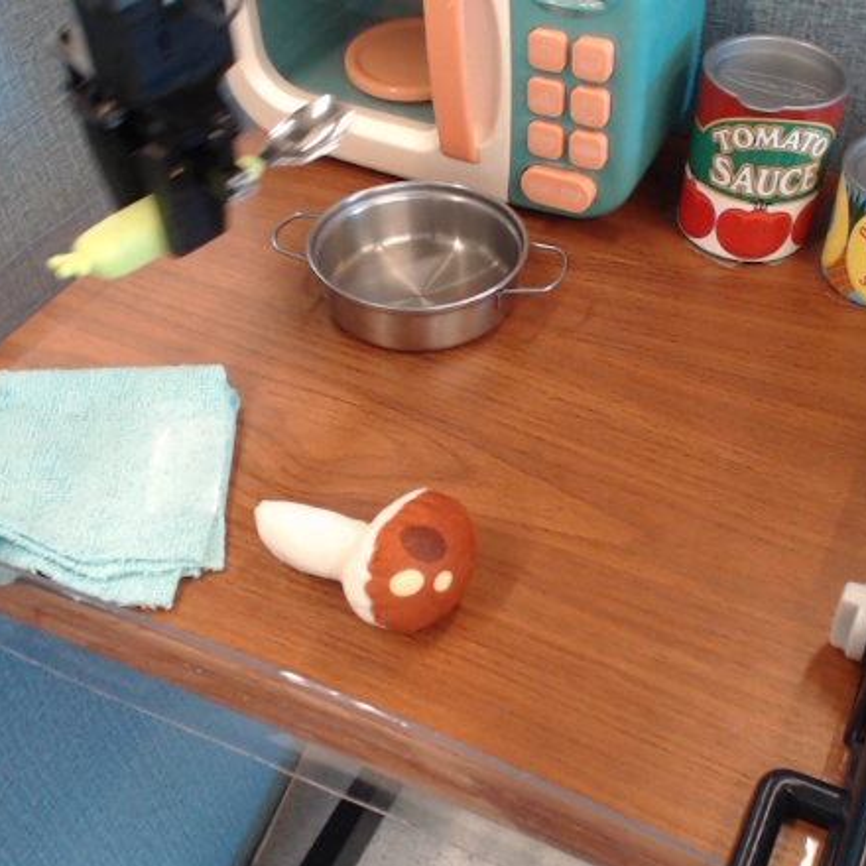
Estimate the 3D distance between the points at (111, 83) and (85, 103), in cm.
3.0
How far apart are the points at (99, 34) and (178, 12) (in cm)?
2.8
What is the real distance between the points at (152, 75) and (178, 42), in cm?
1.5
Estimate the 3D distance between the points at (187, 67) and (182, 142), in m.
0.027
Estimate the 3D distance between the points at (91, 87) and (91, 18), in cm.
6.0
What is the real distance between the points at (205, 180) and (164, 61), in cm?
4.2
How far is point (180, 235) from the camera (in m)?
0.460
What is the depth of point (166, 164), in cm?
43.3
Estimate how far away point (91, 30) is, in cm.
41.8
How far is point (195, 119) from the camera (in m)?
0.421
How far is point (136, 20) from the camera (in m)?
0.408
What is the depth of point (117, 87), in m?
0.429
